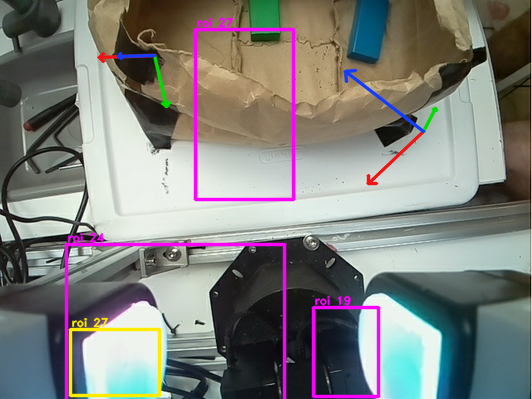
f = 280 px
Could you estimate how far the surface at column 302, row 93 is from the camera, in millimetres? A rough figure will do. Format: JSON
{"result_mm": 291}
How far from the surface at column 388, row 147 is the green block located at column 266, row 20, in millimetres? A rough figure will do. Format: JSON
{"result_mm": 191}
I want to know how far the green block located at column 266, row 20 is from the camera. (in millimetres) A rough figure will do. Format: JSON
{"result_mm": 285}
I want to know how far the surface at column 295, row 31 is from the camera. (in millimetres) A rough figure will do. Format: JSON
{"result_mm": 294}
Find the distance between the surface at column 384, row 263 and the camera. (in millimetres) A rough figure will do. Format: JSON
{"result_mm": 306}
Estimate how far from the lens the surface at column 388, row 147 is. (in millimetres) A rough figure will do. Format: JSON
{"result_mm": 300}
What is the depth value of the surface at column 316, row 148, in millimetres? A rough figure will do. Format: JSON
{"result_mm": 300}
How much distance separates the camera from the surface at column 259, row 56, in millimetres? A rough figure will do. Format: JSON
{"result_mm": 293}
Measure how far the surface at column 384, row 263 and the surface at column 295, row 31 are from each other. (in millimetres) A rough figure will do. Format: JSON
{"result_mm": 279}
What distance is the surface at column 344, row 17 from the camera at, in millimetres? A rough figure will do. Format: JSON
{"result_mm": 291}
